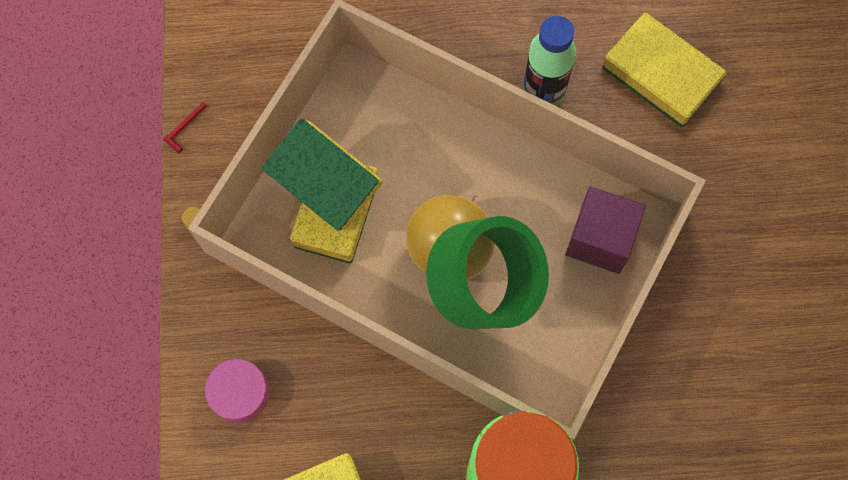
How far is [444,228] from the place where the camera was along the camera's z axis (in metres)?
0.934

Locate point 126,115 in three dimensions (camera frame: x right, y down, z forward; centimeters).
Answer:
(-56.7, -23.7, 204.9)

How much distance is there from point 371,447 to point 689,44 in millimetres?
492

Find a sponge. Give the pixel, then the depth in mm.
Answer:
(322, 174), 951 mm

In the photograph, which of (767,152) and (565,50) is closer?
(565,50)

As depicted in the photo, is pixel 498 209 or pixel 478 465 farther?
pixel 498 209

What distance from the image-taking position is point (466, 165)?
103.7 cm

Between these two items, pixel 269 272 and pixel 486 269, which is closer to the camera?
pixel 269 272

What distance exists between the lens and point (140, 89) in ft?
6.775

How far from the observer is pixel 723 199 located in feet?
3.369

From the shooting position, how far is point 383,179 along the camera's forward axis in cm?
103.4

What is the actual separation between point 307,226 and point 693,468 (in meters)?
0.410

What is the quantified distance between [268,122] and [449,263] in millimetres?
232

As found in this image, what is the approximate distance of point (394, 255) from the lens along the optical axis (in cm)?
101.2

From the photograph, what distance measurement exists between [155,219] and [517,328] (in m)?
1.161

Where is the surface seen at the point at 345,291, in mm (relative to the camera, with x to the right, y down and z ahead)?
(-73, 48, 1002)

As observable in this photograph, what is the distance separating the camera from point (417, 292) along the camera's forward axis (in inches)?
39.41

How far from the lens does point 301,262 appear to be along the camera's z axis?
1.011 m
